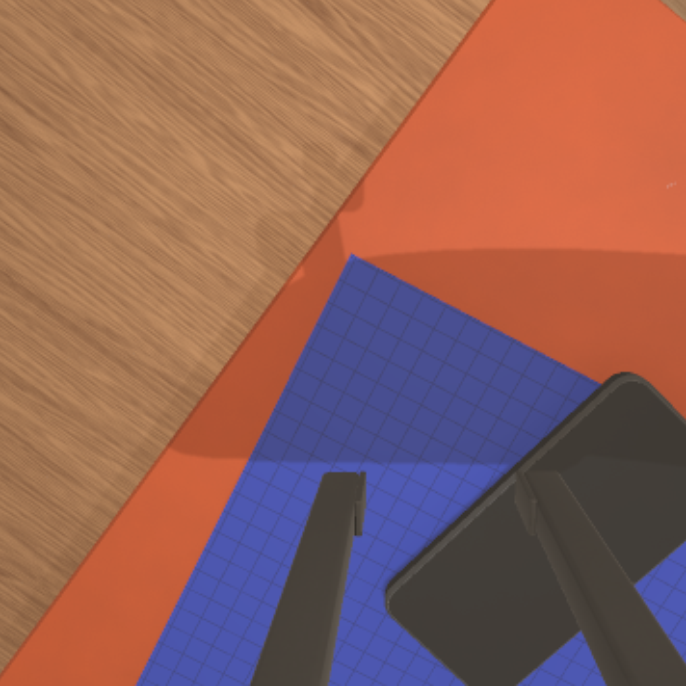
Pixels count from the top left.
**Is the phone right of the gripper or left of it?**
right

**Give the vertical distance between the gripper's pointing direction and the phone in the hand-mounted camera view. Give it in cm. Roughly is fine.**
down by 7

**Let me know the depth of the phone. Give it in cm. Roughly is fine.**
19

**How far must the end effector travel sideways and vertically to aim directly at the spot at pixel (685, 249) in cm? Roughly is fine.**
right by 10, up by 6

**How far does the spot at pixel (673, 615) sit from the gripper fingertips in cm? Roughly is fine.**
15

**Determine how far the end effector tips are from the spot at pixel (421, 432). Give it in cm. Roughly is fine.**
6

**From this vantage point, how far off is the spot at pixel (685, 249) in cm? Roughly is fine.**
18

